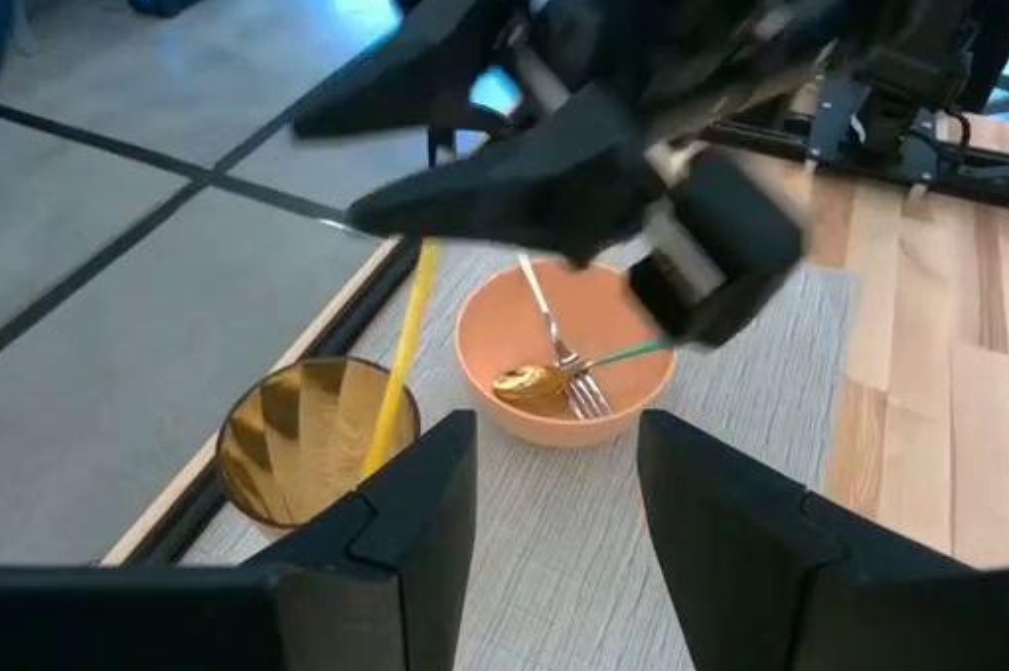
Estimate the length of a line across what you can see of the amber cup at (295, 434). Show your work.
Physical span ≈ 7.8 cm
Endpoints: (272, 525), (316, 357)
Span in the image = sqrt((316 - 272)^2 + (525 - 357)^2) = 174 px
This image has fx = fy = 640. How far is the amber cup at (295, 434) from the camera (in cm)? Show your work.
Depth = focal length * physical span / span in the image = 640 * 7.8 / 174 = 28.7 cm
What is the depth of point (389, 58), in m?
0.200
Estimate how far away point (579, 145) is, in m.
0.180
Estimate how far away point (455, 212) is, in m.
0.182
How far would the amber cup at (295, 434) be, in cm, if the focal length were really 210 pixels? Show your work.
Depth = focal length * physical span / span in the image = 210 * 7.8 / 174 = 9.4 cm
